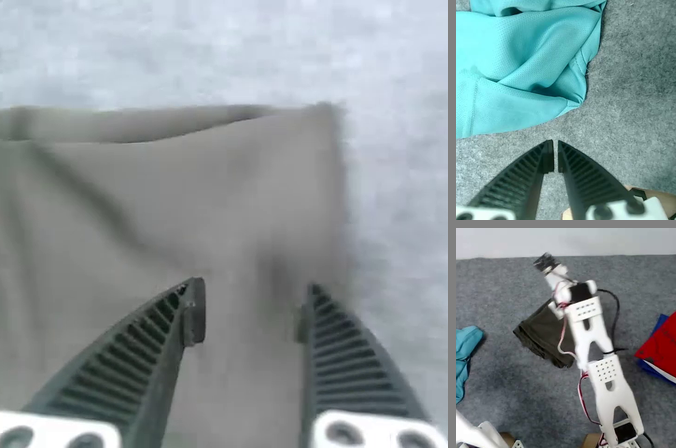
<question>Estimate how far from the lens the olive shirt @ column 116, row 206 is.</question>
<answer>193 mm</answer>
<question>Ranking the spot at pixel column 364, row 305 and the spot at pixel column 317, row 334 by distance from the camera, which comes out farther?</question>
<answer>The spot at pixel column 364, row 305</answer>
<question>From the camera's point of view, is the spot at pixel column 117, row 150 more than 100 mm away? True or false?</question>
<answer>True</answer>
